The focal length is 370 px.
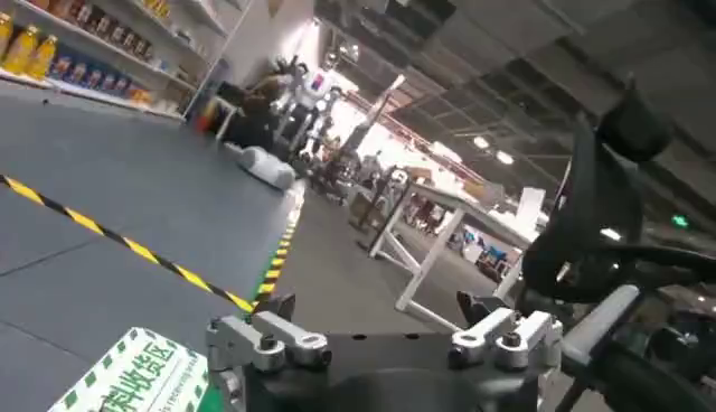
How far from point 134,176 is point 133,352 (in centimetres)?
141.0

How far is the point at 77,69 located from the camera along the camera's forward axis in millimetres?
2474

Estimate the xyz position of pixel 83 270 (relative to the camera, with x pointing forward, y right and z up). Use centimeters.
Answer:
(96.8, -74.5, -15.8)

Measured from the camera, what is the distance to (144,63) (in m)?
3.206

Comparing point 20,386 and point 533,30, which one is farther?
point 533,30

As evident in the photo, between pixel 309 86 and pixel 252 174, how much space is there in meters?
1.649

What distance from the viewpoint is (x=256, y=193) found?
3647mm

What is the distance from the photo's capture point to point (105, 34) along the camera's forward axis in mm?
2568

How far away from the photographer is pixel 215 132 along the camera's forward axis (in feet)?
16.860

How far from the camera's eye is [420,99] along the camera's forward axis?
22.858ft

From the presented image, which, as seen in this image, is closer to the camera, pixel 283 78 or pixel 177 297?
pixel 177 297

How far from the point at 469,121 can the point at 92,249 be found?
684.1 centimetres

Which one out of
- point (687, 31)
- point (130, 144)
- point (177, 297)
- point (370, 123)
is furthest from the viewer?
point (370, 123)

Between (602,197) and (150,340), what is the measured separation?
1331 mm

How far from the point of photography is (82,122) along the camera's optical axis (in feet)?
7.416

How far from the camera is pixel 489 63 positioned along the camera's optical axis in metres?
5.151

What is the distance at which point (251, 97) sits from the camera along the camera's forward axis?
4.972m

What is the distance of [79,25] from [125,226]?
70.71 inches

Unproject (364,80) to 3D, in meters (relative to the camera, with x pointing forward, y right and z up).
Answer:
(6.841, 0.068, 2.461)

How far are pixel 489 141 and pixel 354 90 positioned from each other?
9.061 feet

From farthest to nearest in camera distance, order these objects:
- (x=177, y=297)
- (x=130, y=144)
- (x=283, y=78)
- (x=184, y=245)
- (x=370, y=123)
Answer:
(x=370, y=123), (x=283, y=78), (x=130, y=144), (x=184, y=245), (x=177, y=297)

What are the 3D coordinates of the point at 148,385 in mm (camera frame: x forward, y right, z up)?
(747, -440, -360)
